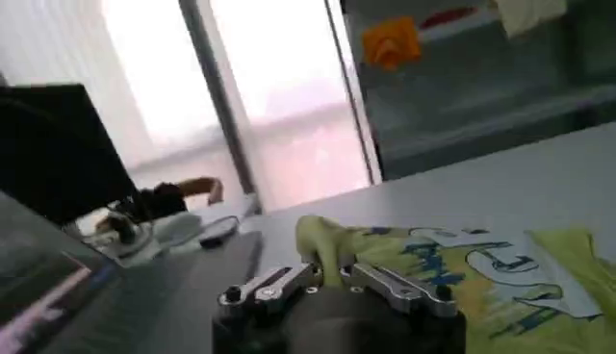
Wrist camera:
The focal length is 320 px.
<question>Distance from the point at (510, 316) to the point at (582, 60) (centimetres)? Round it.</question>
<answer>The distance is about 161 cm.</answer>
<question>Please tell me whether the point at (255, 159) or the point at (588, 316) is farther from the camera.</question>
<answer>Farther: the point at (255, 159)</answer>
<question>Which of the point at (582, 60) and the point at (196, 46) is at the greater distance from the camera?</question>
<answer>The point at (196, 46).</answer>
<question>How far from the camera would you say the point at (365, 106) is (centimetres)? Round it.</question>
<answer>The point at (365, 106) sits about 102 cm away.</answer>
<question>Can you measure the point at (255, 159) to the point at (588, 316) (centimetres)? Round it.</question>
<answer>Straight line: 171 cm.</answer>
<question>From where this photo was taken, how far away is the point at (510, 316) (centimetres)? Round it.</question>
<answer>It's 24 cm away.</answer>
